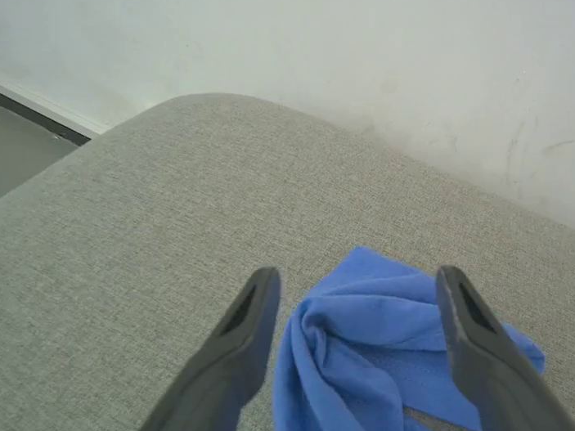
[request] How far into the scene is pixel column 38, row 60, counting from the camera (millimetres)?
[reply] about 834mm
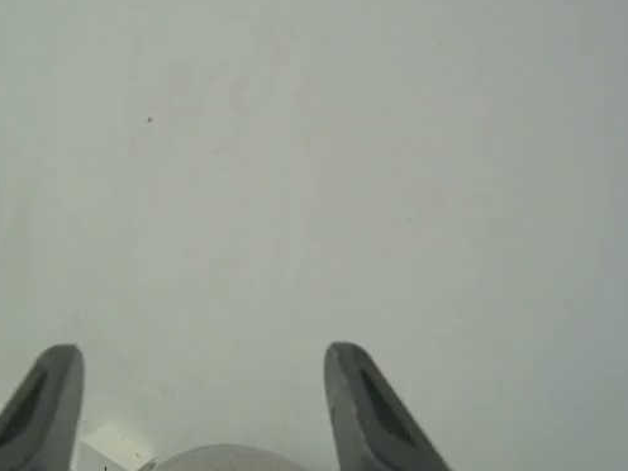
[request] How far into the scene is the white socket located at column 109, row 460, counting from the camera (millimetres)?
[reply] about 775mm
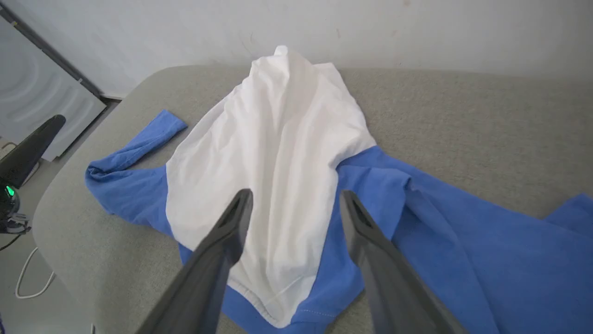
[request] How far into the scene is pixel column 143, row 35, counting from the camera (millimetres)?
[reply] about 755mm
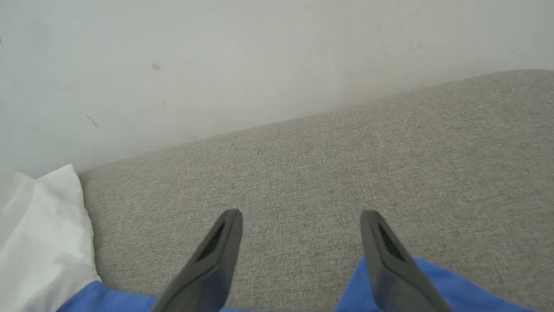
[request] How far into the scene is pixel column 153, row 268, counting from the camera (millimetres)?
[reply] about 200mm
